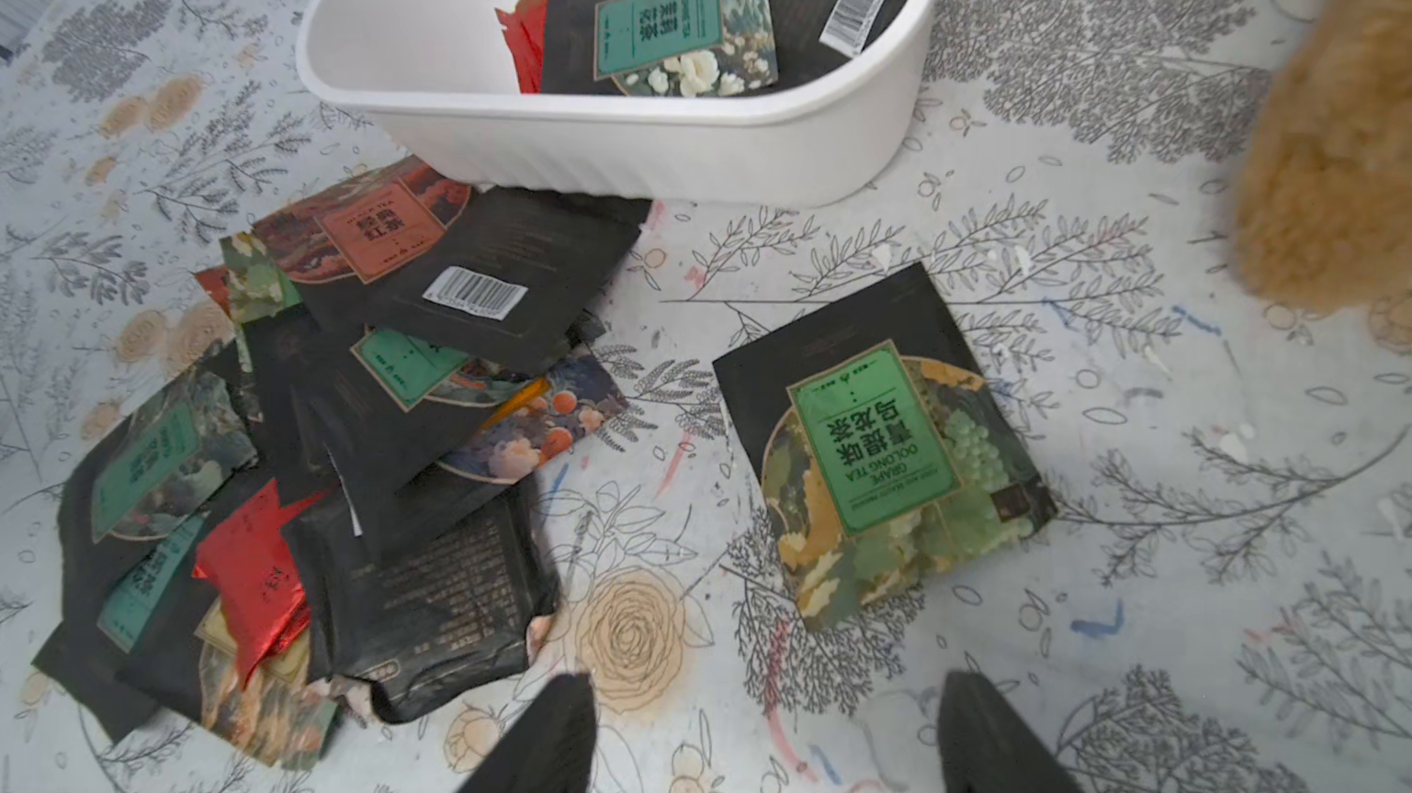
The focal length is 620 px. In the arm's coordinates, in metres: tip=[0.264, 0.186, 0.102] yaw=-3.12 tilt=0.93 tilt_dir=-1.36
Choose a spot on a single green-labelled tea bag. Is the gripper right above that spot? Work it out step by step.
Single green-labelled tea bag: at (886, 443)
Where the gripper would land: (847, 693)
Error right in the picture ≈ 0.016 m
Error up in the picture ≈ 0.064 m
Picture right, in the arm's axes = (cos(yaw), sin(yaw)) = (cos(-3.12), sin(-3.12)) = (-1.000, -0.022)
Picture up, in the arm's axes = (-sin(yaw), cos(yaw)) = (0.022, -1.000)
Move = error right × picture right + error up × picture up = 0.016 × (-1.000, -0.022) + 0.064 × (0.022, -1.000) = (-0.015, -0.064) m
Goal = tip + move = (0.264, 0.186) + (-0.015, -0.064) = (0.249, 0.122) m
Distance to move = √((-0.015)² + (-0.064)²) = 0.066 m
Lined up (within 0.02 m)? 0.066 ≥ 0.02, so no
